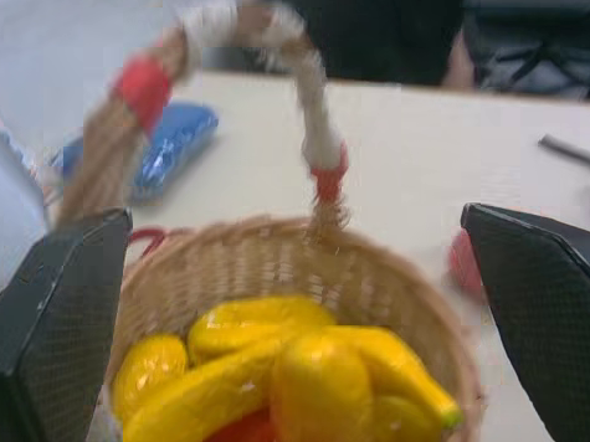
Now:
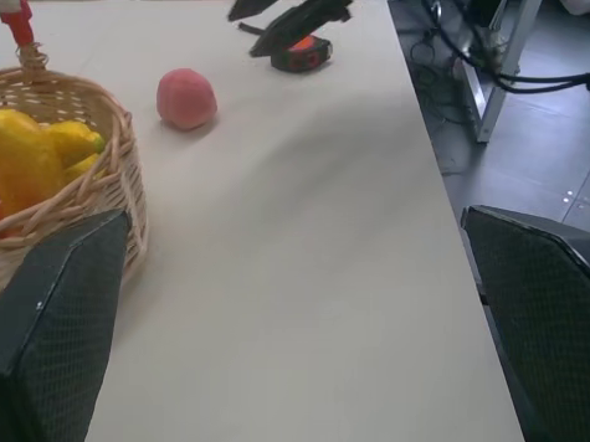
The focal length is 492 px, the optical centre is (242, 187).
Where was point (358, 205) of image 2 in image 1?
out of view
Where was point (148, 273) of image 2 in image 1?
out of view
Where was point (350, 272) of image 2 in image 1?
out of view
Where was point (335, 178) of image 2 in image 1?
out of view
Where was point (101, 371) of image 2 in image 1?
on the gripper
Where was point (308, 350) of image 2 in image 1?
out of view
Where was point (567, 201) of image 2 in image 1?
out of view
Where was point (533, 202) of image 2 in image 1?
out of view
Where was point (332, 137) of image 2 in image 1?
out of view
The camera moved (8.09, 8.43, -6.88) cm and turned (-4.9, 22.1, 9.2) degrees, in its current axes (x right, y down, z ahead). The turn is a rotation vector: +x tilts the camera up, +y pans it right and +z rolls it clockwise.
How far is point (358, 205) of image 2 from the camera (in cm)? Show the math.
Match in image 1: out of view, so can't triangulate
Depth by eye ≈ 38.9 cm
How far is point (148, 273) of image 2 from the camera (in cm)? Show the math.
Match in image 1: out of view, so can't triangulate
Depth by eye ≈ 33.8 cm
